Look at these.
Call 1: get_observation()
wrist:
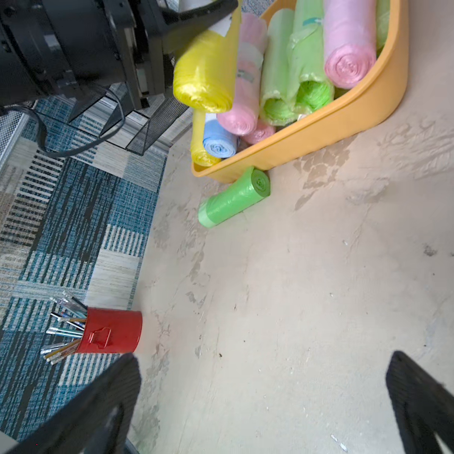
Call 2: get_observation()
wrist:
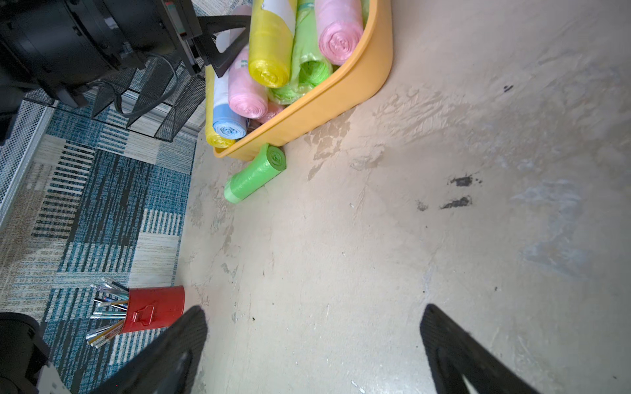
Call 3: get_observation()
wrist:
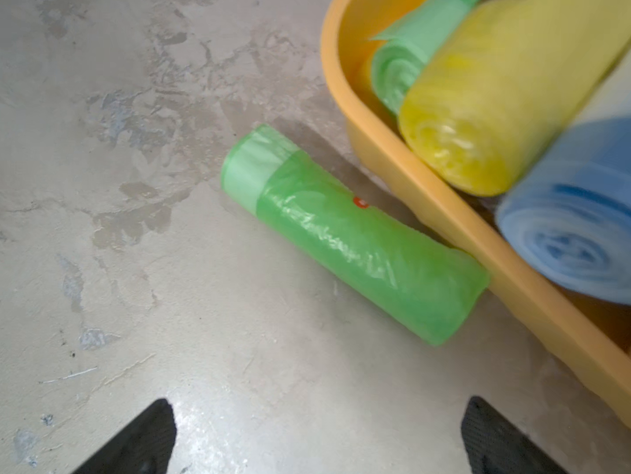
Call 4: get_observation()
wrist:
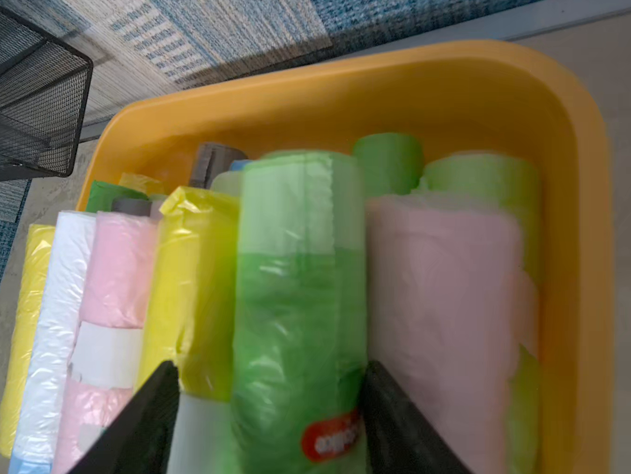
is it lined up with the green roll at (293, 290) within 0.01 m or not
No
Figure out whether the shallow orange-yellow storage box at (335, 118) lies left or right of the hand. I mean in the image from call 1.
Right
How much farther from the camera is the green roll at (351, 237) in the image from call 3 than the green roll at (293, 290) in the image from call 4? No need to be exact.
0.07 m
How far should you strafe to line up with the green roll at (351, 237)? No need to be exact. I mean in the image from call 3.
Right 0.02 m
